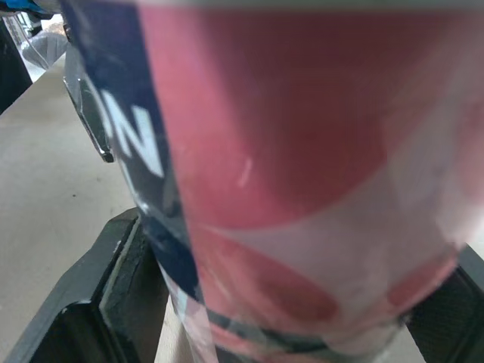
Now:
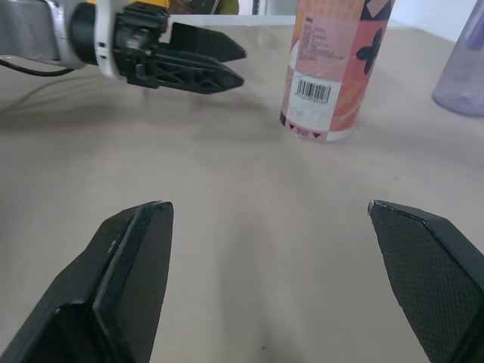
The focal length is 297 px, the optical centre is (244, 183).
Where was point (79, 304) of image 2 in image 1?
on the gripper
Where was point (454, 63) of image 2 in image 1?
out of view
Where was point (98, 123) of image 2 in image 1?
hidden
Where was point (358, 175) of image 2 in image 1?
out of view
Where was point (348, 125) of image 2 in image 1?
out of view
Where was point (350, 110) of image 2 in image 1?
out of view
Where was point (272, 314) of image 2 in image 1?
out of view
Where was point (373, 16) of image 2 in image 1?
out of view
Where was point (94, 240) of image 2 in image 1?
on the gripper
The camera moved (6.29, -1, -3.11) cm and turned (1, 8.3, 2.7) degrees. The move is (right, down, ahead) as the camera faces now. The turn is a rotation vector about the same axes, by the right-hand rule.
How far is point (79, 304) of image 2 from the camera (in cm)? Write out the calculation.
Match in image 1: it moves with the camera, so can't triangulate
Depth: about 5.3 cm
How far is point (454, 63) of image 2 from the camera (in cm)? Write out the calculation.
Match in image 1: out of view, so can't triangulate
Depth: about 30.7 cm
